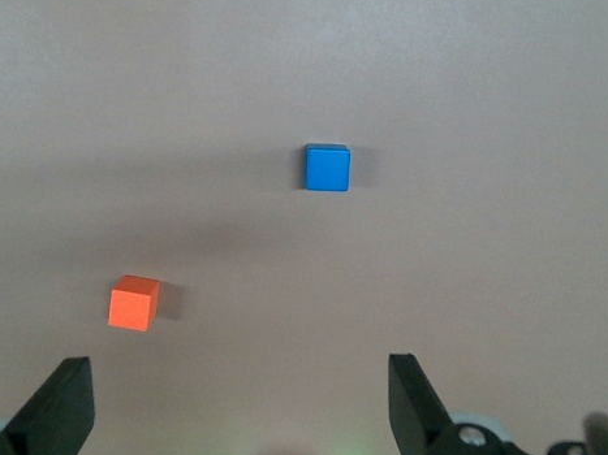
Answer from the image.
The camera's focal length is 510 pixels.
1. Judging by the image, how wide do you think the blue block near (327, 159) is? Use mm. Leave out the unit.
50
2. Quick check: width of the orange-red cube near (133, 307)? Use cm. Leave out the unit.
5.6
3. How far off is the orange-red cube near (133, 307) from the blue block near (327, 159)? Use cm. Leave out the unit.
30.3
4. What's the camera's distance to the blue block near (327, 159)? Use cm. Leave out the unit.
58.5
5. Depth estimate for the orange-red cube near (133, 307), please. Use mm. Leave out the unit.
627
